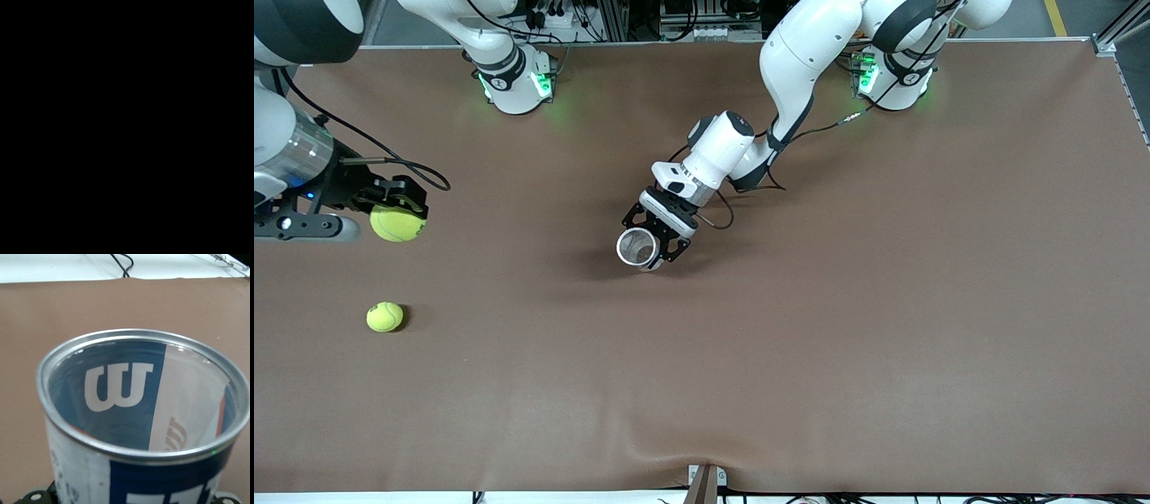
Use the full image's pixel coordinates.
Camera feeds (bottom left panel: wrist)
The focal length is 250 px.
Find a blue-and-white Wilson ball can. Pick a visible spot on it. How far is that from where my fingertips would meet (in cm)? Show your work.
Where the fingertips would meet: pixel (131, 483), depth ≈ 16.4 cm
Blue-and-white Wilson ball can: pixel (145, 425), depth ≈ 16.6 cm
Ahead = object depth − fingertip depth = 16.6 − 16.4 = 0.2 cm
Right of the fingertips ≈ 0.9 cm
Down from the fingertips ≈ -3.8 cm
Total distance = √(ahead² + right² + down²) = √(0.2² + 0.9² + (-3.8)²) = 3.9 cm
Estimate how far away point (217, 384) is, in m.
0.133
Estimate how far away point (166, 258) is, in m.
0.854
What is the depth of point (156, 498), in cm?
8.3
